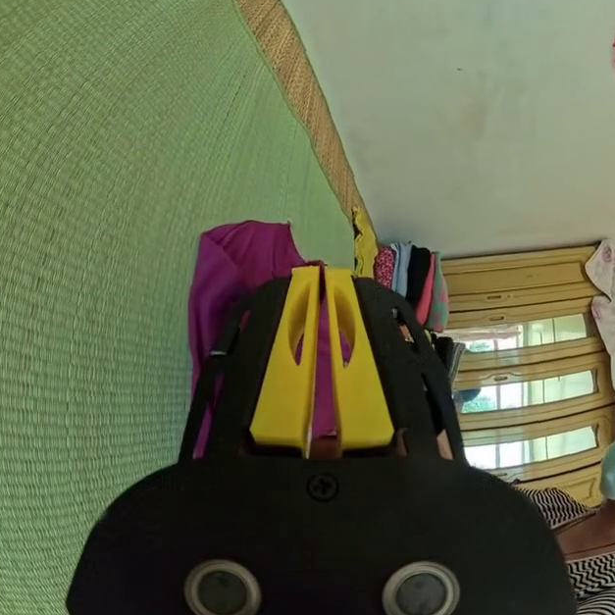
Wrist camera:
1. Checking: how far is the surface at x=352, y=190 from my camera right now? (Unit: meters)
1.025 m
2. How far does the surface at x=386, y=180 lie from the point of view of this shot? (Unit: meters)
1.087 m
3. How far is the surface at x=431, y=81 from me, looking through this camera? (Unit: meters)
0.603 m
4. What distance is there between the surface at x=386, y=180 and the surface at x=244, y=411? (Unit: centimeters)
121.9 cm
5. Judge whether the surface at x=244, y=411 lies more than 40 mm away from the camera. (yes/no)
yes
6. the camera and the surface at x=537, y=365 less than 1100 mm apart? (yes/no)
no
